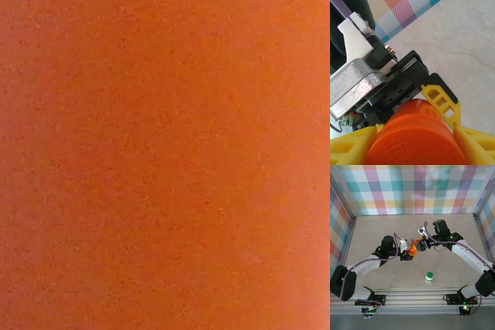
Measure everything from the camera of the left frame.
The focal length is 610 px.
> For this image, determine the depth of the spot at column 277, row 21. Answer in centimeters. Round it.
about 4 cm
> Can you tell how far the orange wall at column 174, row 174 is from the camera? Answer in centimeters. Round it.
about 4 cm
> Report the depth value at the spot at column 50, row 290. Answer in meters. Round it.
about 0.04 m
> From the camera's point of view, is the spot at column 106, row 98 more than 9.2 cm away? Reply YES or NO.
NO
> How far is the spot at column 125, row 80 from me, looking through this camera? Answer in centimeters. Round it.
about 4 cm
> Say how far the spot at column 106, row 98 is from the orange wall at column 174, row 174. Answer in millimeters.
about 7 mm
